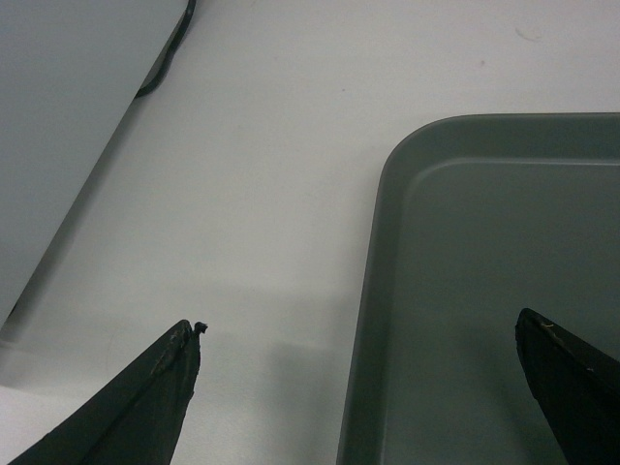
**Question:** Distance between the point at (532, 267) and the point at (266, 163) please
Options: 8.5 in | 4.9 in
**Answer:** 4.9 in

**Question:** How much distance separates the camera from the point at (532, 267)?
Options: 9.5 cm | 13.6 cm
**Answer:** 13.6 cm

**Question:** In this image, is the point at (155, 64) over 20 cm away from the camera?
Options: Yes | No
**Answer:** Yes

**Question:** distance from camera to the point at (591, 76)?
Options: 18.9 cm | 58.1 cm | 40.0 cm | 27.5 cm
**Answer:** 18.9 cm

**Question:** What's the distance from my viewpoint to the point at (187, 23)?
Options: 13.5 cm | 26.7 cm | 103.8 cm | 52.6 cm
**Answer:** 26.7 cm

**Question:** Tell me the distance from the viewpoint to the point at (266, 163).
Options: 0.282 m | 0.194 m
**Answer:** 0.194 m

